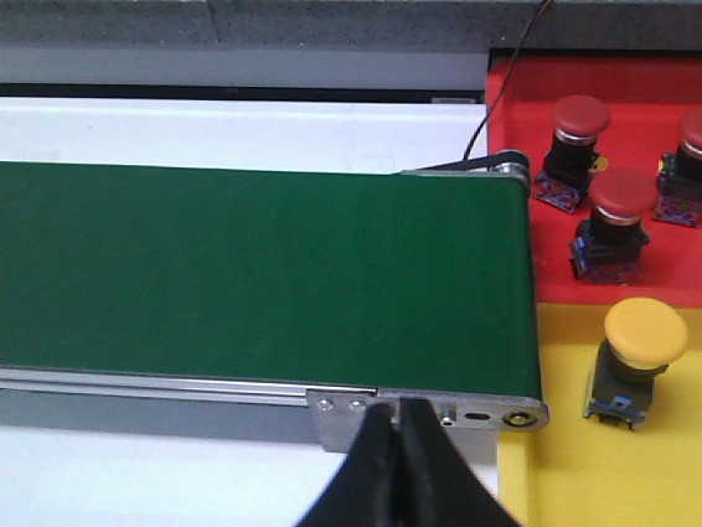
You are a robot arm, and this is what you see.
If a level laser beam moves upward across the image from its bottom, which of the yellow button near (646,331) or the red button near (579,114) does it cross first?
the yellow button

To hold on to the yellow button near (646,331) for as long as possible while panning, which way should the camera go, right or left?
right

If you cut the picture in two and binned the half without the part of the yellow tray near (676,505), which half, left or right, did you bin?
left

